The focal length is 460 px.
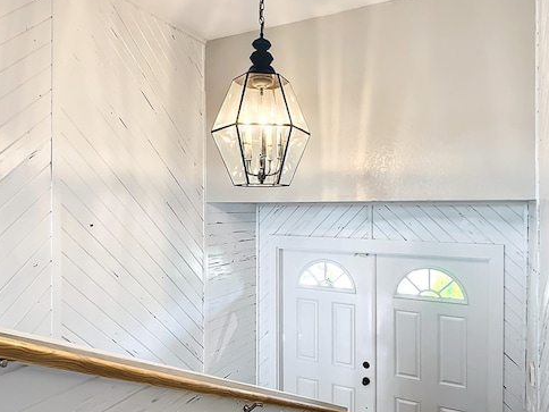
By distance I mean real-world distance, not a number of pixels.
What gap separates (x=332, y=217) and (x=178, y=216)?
1232 millimetres

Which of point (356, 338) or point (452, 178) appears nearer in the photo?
point (452, 178)

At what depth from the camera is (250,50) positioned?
9.66 ft

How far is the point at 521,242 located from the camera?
2.93m

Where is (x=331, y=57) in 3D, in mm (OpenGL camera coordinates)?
(329, 862, -2700)

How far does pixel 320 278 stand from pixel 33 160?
90.8 inches

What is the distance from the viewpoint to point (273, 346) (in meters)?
3.69

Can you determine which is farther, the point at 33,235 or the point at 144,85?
the point at 144,85

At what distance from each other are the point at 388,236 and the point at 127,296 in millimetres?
1862

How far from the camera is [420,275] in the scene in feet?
10.7

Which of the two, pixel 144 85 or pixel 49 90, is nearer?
pixel 49 90

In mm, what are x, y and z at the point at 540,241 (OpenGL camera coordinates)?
(1215, -163, -2153)

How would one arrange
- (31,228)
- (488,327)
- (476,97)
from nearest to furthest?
1. (31,228)
2. (476,97)
3. (488,327)

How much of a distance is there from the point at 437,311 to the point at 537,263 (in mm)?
1000

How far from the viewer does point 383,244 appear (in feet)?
10.9

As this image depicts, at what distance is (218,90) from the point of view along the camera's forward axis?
3021mm

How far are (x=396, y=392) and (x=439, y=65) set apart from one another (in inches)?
89.6

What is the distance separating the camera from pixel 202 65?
3.06m

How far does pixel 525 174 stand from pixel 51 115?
223 cm

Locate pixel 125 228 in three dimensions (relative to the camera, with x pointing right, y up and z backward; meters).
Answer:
(-0.81, -0.12, -2.43)

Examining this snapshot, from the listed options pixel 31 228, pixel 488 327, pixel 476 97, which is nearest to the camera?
pixel 31 228

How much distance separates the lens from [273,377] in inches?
145

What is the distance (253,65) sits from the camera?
166 centimetres
